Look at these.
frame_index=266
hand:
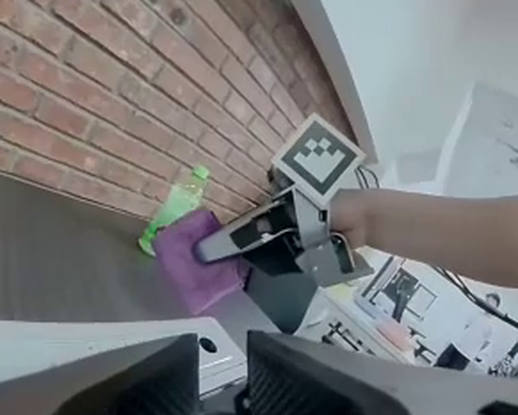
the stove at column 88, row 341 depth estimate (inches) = 6.5
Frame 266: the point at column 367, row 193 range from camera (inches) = 10.8
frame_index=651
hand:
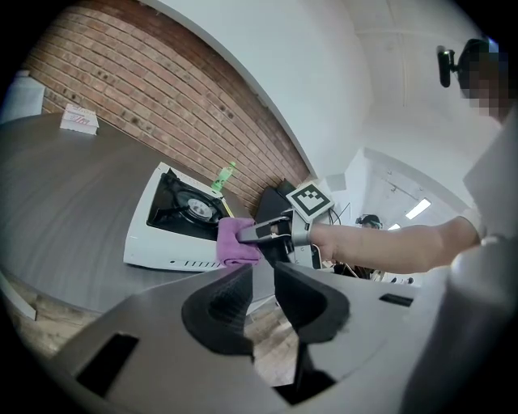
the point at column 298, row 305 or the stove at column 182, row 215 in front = point at column 298, row 305
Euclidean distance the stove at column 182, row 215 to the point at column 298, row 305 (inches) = 9.3
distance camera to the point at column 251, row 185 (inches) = 42.5
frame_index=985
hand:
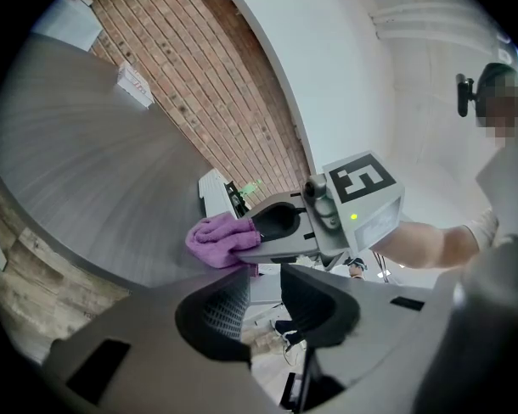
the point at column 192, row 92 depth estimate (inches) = 20.6
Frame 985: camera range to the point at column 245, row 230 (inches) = 5.6
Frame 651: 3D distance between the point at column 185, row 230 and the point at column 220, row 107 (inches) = 31.1
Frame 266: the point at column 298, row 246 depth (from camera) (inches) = 11.2
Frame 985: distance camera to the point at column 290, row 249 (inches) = 5.0
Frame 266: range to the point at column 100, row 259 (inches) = 15.7
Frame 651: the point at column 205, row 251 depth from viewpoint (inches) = 7.6
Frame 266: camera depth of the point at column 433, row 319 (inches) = 127.1
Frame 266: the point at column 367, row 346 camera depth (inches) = 47.6
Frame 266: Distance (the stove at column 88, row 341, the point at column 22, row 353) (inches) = 2.1
